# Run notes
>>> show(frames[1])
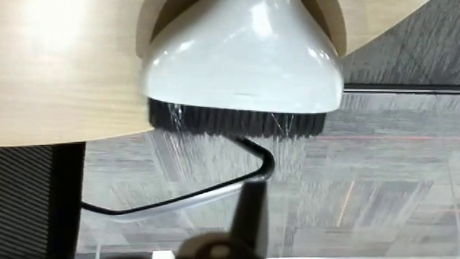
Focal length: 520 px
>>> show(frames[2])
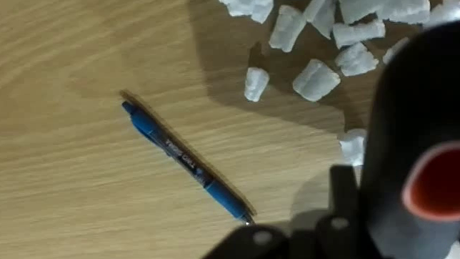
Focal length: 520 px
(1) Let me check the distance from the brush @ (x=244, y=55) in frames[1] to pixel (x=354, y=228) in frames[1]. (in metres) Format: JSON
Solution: {"result_m": 2.93}
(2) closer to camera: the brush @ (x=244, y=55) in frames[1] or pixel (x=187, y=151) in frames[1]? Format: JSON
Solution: {"result": "brush @ (x=244, y=55) in frames[1]"}
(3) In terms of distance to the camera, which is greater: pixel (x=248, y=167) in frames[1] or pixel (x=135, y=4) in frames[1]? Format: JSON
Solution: {"result": "pixel (x=248, y=167) in frames[1]"}
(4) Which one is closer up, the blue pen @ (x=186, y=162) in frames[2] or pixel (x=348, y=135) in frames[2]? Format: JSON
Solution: {"result": "pixel (x=348, y=135) in frames[2]"}
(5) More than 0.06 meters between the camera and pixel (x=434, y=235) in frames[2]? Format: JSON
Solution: {"result": true}
